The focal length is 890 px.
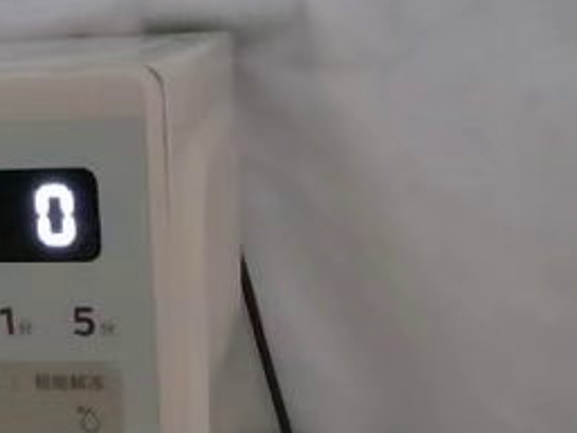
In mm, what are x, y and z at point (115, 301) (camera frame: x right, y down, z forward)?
(-44, 22, 221)

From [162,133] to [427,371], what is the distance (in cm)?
35.5

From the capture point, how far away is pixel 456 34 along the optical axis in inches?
19.18

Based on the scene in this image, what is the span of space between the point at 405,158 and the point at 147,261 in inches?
11.90

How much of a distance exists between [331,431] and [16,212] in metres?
0.37

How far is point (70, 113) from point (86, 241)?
0.03 metres

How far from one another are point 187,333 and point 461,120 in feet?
0.94

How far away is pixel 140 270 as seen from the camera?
22.0cm

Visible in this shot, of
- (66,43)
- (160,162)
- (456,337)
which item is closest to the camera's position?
(160,162)

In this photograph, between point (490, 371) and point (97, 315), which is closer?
point (97, 315)

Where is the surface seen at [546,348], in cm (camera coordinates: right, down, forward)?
(14.5, 7.7, 52.9)

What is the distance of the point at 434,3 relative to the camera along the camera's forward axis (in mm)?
484

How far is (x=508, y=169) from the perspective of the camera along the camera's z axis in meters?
0.50

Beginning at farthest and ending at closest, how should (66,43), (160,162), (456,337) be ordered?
(456,337)
(66,43)
(160,162)

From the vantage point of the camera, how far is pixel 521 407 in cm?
53.9

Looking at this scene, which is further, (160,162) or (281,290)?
(281,290)

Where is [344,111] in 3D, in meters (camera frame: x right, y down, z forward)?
(0.028, -0.055, 0.498)

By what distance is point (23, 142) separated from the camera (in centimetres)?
21.2

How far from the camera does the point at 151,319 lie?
0.22m

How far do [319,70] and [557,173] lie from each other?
0.450ft

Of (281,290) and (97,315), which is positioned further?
(281,290)

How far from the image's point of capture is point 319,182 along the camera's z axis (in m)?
0.51

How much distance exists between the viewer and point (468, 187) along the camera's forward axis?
1.662 ft
